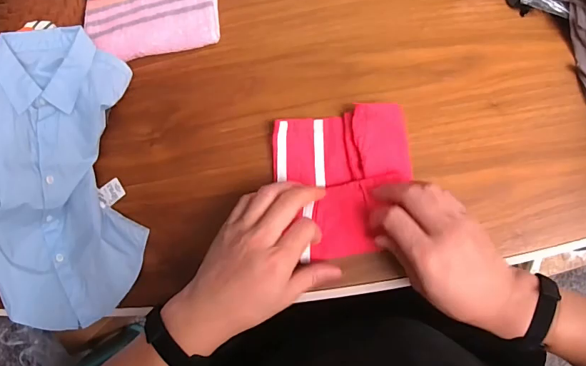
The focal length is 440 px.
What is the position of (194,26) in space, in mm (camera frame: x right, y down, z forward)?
(-121, -185, 493)

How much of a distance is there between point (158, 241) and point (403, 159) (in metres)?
0.290

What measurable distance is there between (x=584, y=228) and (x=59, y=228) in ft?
2.090

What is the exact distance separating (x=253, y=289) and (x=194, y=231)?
135 mm

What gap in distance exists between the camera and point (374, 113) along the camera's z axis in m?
0.459

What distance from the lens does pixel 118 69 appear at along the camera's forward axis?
47.7cm

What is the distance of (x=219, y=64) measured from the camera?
51.4 cm

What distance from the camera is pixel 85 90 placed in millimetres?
455

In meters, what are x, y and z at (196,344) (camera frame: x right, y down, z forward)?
(-0.088, 0.146, 0.370)

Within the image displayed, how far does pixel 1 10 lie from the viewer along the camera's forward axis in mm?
392

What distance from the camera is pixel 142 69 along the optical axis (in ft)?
1.713

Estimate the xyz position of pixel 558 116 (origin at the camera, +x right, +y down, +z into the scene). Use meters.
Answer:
(0.326, -0.080, 0.465)

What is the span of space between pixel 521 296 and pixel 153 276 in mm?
384

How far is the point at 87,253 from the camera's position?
0.473 m

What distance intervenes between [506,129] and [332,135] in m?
0.206

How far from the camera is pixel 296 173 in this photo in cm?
47.7

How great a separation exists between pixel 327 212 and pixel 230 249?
11.0 centimetres

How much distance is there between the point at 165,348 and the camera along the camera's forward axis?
1.190 feet
